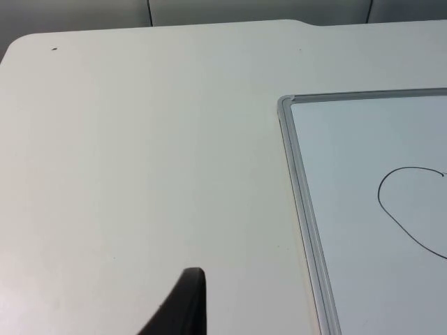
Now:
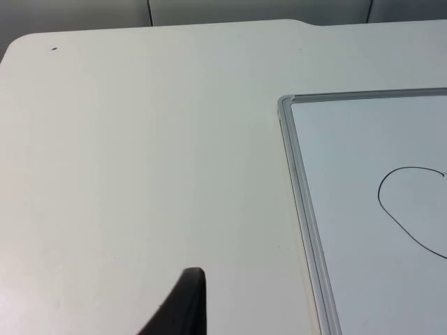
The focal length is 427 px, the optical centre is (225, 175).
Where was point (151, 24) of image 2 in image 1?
[151, 24]
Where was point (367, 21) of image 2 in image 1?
[367, 21]
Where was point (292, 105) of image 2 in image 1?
[292, 106]
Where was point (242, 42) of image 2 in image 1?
[242, 42]
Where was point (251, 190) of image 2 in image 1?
[251, 190]
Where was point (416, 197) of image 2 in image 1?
[416, 197]
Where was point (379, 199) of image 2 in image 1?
[379, 199]
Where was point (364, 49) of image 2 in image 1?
[364, 50]
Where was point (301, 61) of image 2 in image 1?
[301, 61]
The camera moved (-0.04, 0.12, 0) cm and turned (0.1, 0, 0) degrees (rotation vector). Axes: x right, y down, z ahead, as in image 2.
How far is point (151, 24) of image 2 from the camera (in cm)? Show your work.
Same point in image 1: (151, 24)
Lens distortion: small
With the camera's turn undone = (151, 24) rotated by (-0.1, 0, 0) degrees = (151, 25)
Shift in y = 25 - 24 = 1 px, too small to triangulate
Estimated depth ~ 80.2 cm
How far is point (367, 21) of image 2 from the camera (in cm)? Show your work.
Same point in image 1: (367, 21)
Lens distortion: small
With the camera's turn undone = (367, 21) rotated by (-0.1, 0, 0) degrees = (367, 22)
Shift in y = 22 - 21 = 1 px, too small to triangulate
Estimated depth ~ 80.4 cm
